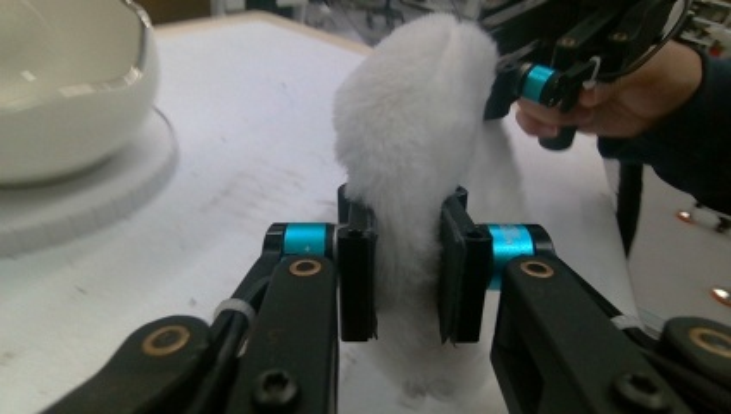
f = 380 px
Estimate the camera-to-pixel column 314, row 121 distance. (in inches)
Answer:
About 13.7 inches from the camera.
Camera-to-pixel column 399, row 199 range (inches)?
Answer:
The depth is 3.6 inches.
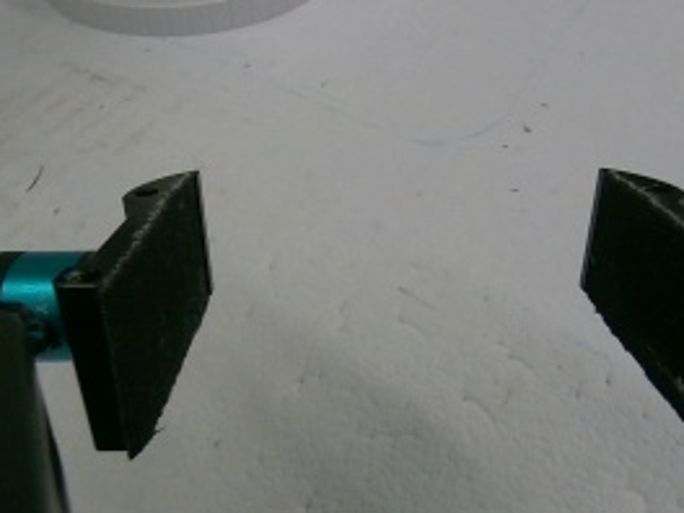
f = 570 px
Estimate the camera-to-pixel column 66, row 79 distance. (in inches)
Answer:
About 9.8 inches from the camera.
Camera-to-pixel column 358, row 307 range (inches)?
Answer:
The depth is 6.8 inches.
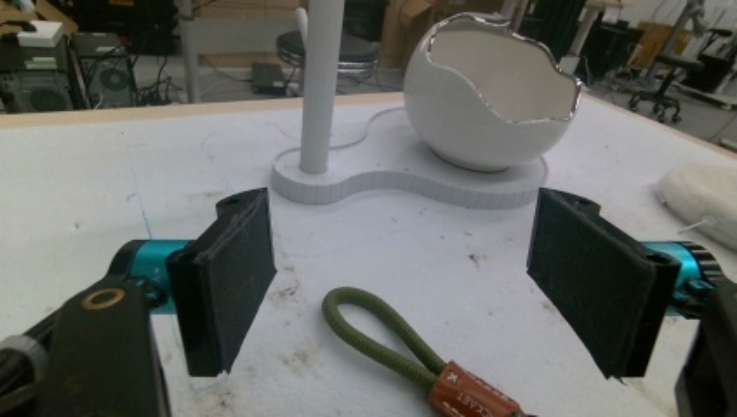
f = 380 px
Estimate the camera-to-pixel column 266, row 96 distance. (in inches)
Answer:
About 83.2 inches from the camera.
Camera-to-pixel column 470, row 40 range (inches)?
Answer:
The depth is 12.4 inches.
